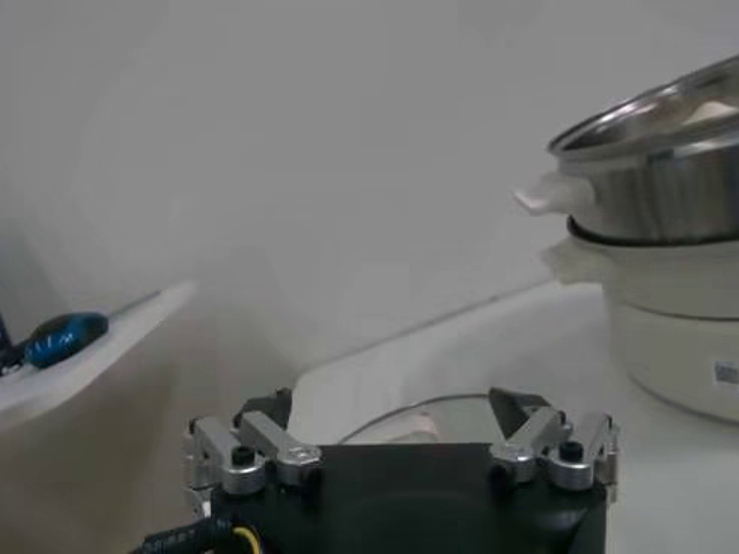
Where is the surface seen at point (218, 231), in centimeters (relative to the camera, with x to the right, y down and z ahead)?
(-22.4, -6.8, 73.7)

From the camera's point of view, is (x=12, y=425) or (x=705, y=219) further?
(x=12, y=425)

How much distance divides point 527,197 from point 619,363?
19.1 cm

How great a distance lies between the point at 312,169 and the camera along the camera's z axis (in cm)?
70.7

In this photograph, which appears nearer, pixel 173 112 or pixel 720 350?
pixel 720 350

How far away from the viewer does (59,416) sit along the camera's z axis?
84.7 cm

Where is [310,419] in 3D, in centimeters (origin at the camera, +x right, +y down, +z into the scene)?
(-7.4, 17.9, 62.2)

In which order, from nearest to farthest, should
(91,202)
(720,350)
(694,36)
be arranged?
1. (720,350)
2. (694,36)
3. (91,202)

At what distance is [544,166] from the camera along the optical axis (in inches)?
27.28

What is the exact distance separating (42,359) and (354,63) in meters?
0.508

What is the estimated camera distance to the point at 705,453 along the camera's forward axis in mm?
334

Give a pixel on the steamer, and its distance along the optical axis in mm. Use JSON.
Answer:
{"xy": [723, 167], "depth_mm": 281}

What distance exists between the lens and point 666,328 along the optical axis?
1.162 ft

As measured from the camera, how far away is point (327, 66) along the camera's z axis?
0.670 metres

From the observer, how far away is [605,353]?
1.627ft

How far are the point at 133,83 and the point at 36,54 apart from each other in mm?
139

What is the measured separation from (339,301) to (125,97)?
420 mm

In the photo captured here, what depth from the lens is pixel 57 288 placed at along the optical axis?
2.536ft
